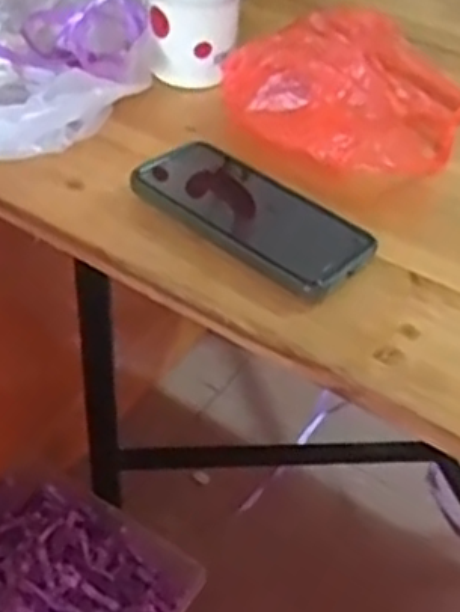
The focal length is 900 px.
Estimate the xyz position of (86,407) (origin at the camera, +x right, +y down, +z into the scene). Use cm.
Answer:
(-17.7, 12.5, 112.4)

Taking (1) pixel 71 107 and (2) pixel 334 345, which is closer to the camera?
(2) pixel 334 345

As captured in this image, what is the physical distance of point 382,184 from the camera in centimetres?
63.3

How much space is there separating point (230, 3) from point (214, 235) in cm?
22.3

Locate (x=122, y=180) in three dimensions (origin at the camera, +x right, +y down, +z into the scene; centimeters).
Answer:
(-7.6, -9.0, 63.9)

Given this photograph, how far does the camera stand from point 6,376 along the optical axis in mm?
1029

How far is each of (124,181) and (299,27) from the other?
191 mm

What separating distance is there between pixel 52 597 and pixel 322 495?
44.2cm

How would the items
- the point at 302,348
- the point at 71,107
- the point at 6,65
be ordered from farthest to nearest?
the point at 6,65, the point at 71,107, the point at 302,348

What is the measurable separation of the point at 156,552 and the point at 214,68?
2.138 feet

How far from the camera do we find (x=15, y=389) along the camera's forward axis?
1.045m

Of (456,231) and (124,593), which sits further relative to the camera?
(124,593)

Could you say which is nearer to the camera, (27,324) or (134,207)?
(134,207)

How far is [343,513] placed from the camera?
130.8 centimetres

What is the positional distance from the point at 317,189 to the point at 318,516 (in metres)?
0.771

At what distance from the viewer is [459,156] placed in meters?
0.677

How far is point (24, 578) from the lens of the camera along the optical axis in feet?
3.401

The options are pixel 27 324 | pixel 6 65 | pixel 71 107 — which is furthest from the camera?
pixel 27 324

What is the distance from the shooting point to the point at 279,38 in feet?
2.270

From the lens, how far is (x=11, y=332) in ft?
3.262

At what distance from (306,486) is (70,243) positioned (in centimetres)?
79.8

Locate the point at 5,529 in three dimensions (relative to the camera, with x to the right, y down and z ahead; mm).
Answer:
(-272, 270, 1107)

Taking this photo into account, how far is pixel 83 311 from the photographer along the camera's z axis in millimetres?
1024
